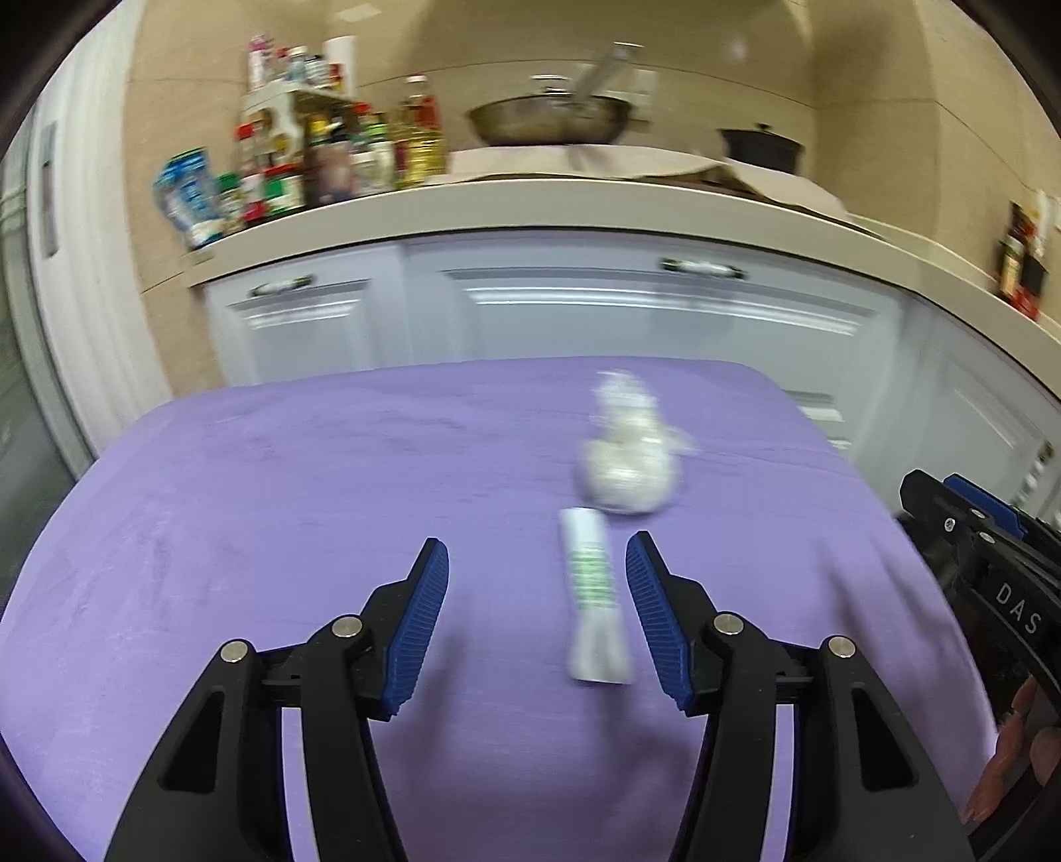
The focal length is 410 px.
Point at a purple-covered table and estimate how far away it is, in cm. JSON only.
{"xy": [266, 498], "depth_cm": 23.6}
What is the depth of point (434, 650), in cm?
16.0
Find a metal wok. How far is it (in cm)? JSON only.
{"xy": [551, 120], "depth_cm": 50.4}
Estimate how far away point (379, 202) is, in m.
0.424
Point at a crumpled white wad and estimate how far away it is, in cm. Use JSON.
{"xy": [627, 465], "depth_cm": 21.5}
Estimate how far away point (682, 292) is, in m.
0.499
